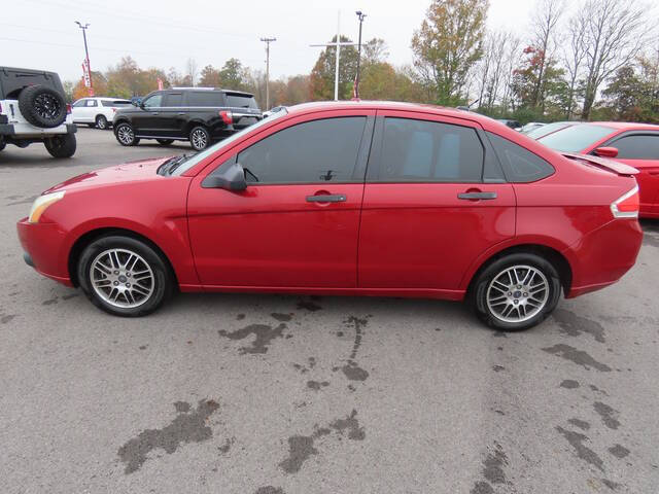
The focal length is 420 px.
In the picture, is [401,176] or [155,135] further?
[155,135]

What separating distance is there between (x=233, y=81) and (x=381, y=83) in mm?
36758

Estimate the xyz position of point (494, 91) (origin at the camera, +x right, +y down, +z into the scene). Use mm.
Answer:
(15093, -14247, 38438)

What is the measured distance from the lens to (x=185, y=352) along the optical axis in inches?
116

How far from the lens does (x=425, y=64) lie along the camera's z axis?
35438 millimetres

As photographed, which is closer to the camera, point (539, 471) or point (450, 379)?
point (539, 471)

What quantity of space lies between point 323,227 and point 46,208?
7.03 feet

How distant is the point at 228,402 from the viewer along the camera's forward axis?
2.48m

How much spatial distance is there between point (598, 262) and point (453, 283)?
112 centimetres

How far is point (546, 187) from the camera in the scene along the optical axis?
10.2 ft

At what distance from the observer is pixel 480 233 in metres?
3.11

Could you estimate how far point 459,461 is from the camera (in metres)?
2.13

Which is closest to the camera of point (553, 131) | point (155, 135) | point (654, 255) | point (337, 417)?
point (337, 417)

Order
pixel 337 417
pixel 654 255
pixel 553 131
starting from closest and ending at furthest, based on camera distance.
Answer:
pixel 337 417 → pixel 654 255 → pixel 553 131

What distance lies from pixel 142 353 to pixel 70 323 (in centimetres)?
81

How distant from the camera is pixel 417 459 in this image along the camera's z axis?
213 cm

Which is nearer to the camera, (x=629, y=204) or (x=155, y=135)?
(x=629, y=204)

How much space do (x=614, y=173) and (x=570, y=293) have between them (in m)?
1.01

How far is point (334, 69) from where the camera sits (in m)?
57.1

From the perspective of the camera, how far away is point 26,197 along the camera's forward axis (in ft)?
23.5

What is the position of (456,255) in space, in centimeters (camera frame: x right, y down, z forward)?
(96, 7, 318)

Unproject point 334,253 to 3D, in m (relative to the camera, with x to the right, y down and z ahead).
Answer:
(0.03, 0.05, 3.17)

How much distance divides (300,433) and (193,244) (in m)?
1.62
